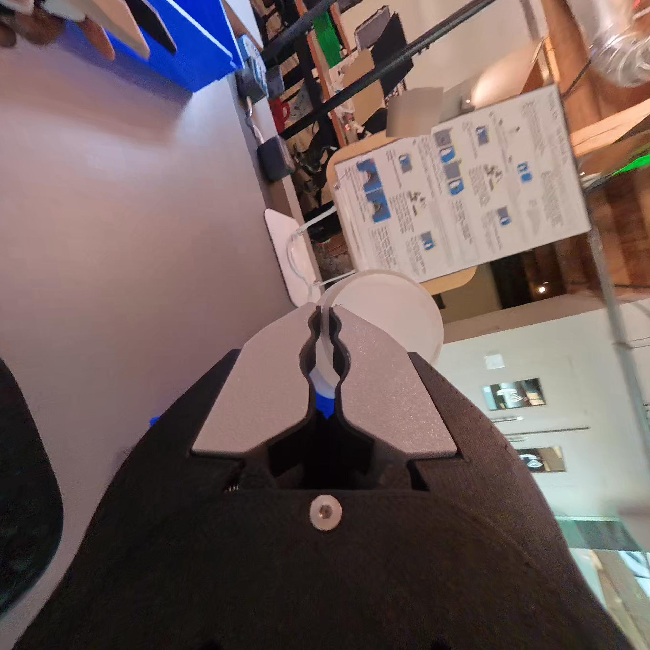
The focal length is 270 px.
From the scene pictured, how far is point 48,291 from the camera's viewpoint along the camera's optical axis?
0.228m

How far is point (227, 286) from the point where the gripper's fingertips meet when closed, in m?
0.321

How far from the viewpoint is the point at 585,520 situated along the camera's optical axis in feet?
13.695

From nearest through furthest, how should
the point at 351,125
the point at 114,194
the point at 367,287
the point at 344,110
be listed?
the point at 367,287 < the point at 114,194 < the point at 344,110 < the point at 351,125

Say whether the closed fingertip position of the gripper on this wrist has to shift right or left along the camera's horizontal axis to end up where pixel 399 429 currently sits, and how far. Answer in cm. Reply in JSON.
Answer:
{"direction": "right", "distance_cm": 2.1}

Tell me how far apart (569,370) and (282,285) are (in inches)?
197.95

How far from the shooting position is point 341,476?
320 millimetres

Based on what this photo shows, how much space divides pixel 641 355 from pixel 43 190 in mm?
5578

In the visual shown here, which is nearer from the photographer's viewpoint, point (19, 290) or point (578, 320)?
point (19, 290)

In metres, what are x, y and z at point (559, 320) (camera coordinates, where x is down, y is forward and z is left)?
(-0.061, 3.924, -3.373)

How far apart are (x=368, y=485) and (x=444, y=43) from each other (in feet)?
18.834

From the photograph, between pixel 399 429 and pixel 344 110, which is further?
pixel 344 110

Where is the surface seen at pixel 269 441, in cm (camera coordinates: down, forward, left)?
(2.8, 6.6, 1.4)

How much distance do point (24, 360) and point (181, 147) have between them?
0.361 metres

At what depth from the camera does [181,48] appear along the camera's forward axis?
14.76 inches

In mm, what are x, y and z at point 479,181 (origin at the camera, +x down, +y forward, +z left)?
(-279, 530, -300)

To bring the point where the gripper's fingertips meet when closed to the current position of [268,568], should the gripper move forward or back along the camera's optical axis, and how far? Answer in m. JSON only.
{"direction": "back", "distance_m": 0.101}

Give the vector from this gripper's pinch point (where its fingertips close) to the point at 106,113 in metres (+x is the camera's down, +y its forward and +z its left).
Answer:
(-0.237, 0.172, 0.252)

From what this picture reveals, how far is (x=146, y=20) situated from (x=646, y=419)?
18.474 ft

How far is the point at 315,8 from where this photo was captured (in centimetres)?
76.5

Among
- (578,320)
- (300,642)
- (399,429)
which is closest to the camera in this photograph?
(300,642)

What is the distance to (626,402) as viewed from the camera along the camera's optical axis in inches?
148.64

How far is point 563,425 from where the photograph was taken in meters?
4.091

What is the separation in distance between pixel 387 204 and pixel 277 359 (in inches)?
21.44

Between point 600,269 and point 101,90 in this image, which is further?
point 600,269

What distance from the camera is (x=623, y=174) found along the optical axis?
3490 millimetres

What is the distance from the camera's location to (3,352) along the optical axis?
0.197 m
